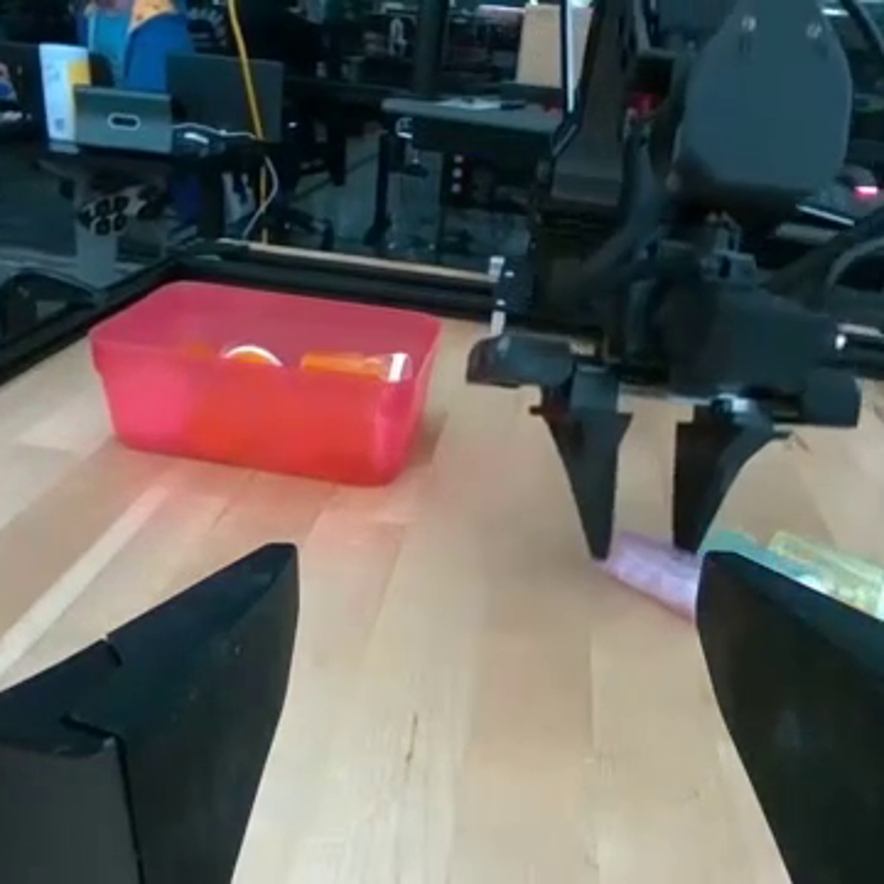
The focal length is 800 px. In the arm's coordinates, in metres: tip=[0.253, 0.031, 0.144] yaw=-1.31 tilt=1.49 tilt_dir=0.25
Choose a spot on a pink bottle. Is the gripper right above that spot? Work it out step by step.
Pink bottle: at (656, 570)
Spot straight below the gripper: below the image
Gap right in the image ≈ 0.114 m
Gap up in the image ≈ 0.227 m
Image right, in the arm's axes = (cos(yaw), sin(yaw)) = (cos(-1.31), sin(-1.31)) = (0.258, -0.966)
Image up, in the arm's axes = (-sin(yaw), cos(yaw)) = (0.966, 0.258)
Move = gap right × image right + gap up × image up = 0.114 × (0.258, -0.966) + 0.227 × (0.966, 0.258) = (0.249, -0.052) m
Target = tip + move = (0.253, 0.031) + (0.249, -0.052) = (0.502, -0.021) m
Distance to move = √(0.249² + (-0.052)²) = 0.254 m
Lined up (within 0.02 m)? 0.254 ≥ 0.02, so no
